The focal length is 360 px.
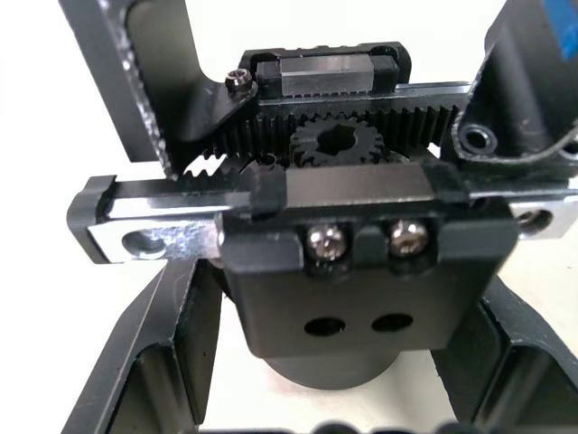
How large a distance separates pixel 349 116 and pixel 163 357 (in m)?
0.053

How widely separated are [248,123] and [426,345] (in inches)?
2.04

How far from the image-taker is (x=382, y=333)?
0.192 ft

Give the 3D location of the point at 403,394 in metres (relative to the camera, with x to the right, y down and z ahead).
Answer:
(0.031, 0.048, 0.095)

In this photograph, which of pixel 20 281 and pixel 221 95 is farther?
pixel 20 281

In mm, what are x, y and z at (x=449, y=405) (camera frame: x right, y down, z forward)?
(43, 50, 93)

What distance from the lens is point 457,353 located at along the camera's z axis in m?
0.071

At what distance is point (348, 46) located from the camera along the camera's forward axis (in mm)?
72

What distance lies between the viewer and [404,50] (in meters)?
0.071

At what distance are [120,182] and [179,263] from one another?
0.021 metres

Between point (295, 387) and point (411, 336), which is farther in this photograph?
point (295, 387)

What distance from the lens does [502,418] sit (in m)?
0.064

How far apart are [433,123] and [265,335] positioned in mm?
49

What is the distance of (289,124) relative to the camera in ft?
0.218

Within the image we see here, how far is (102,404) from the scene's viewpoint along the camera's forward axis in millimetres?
52

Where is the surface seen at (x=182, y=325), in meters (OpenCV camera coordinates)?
(-0.018, 0.019, 0.061)

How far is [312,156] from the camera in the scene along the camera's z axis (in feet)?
0.190

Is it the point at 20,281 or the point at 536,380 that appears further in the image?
the point at 20,281

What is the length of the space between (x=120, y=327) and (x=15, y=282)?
0.275ft

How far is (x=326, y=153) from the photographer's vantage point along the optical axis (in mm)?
65

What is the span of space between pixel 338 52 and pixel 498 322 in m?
0.058
